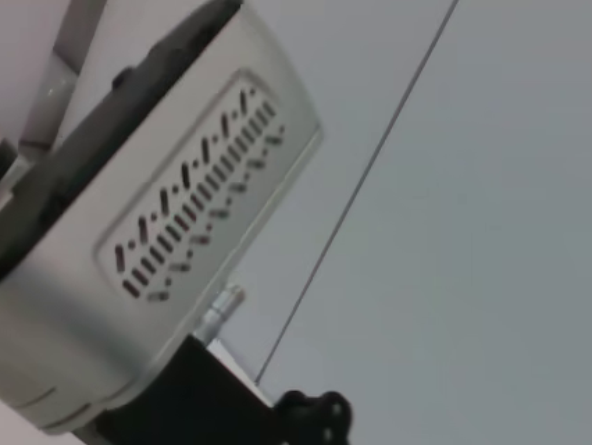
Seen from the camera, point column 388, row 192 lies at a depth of 572 mm.
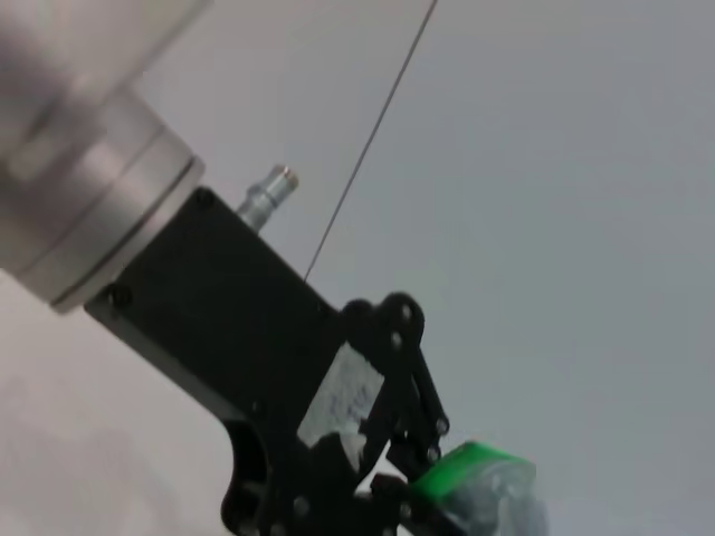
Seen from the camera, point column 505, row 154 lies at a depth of 479 mm.
